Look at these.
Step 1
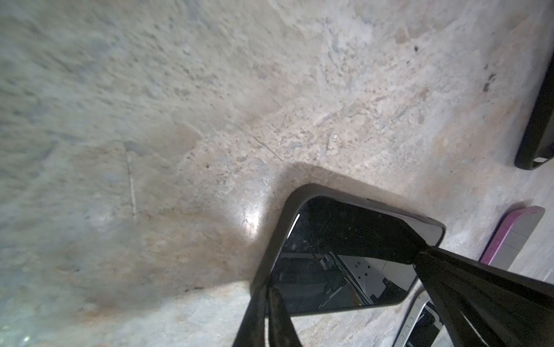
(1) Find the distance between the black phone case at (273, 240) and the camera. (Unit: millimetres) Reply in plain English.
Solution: In camera coordinates, the black phone case at (273, 240) has a depth of 100 mm.
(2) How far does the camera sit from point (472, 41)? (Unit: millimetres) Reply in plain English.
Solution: The camera sees point (472, 41) at a depth of 107 mm.
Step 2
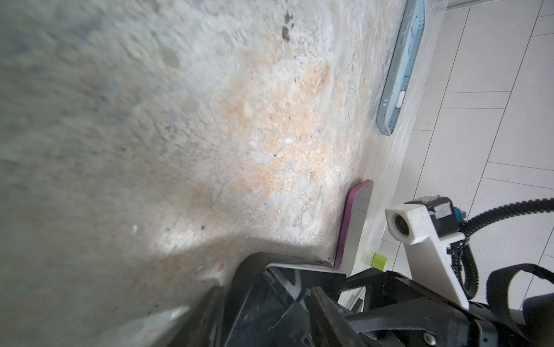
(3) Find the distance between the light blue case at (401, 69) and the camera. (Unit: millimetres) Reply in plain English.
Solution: From the lens, the light blue case at (401, 69) is about 238 mm away.
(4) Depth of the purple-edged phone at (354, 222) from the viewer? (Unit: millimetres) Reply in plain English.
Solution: Along the camera's viewing axis, the purple-edged phone at (354, 222) is 236 mm out.
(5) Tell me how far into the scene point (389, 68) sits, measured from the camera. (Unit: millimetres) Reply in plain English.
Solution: Measured from the camera, point (389, 68) is 235 mm away.
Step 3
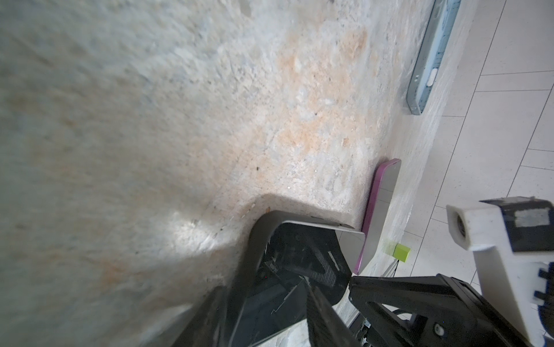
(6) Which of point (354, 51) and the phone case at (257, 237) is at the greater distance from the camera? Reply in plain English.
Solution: Seen from the camera, of point (354, 51) and the phone case at (257, 237) the further one is point (354, 51).
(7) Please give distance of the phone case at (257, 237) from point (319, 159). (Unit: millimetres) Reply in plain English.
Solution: The Euclidean distance from the phone case at (257, 237) to point (319, 159) measures 66 mm.
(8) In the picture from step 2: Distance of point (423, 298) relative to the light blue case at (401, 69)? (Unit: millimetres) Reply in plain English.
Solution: A straight line from the light blue case at (401, 69) to point (423, 298) would be 236 mm long.
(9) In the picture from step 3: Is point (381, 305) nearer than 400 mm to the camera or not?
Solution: Yes.
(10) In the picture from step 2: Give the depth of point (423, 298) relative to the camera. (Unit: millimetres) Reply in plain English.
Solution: In camera coordinates, point (423, 298) has a depth of 160 mm.
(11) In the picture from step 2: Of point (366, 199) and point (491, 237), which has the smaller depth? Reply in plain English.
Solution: Between point (366, 199) and point (491, 237), the lens is nearest to point (366, 199).
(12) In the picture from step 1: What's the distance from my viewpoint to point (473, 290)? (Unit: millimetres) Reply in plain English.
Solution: As far as I can tell, point (473, 290) is 110 mm from the camera.
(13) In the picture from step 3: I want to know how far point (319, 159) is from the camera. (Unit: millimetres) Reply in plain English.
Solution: From the lens, point (319, 159) is about 131 mm away.
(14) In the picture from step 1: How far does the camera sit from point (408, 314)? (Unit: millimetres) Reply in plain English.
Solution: Relative to the camera, point (408, 314) sits at a depth of 199 mm.
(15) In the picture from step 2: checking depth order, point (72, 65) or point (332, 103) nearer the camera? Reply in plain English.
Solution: Checking point (72, 65) against point (332, 103), the one with less depth is point (72, 65).
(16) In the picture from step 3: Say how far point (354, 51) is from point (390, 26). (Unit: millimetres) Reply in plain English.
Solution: As the crow flies, point (354, 51) to point (390, 26) is 64 mm.
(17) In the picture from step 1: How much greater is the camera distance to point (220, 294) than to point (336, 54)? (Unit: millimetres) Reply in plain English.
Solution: The depth gap between point (336, 54) and the farther point (220, 294) is 20 mm.
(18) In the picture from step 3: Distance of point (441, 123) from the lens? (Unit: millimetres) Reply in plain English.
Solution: Point (441, 123) appears at a camera distance of 553 mm.
